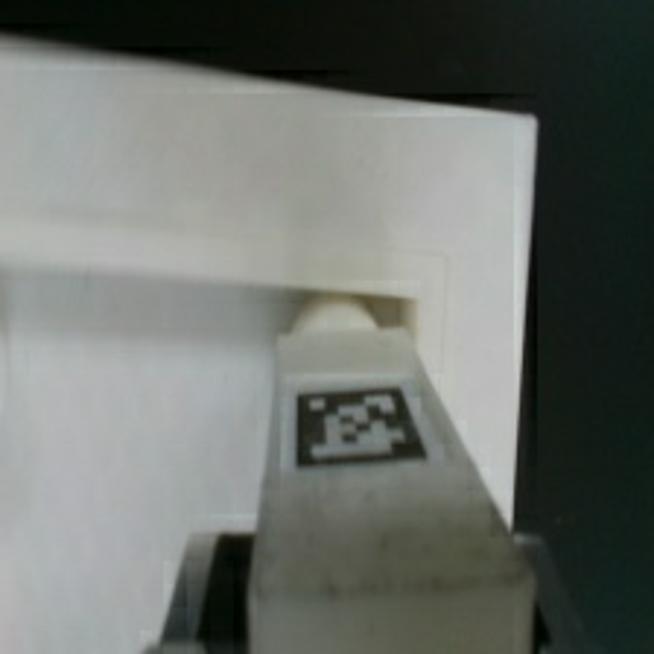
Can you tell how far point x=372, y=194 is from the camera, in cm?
11.8 cm
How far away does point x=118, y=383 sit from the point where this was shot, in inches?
5.5 in
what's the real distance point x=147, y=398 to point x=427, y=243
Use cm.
8.7 cm
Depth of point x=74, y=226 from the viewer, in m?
0.122 m
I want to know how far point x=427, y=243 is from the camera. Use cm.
12.0 cm
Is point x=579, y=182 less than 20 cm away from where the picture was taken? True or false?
True
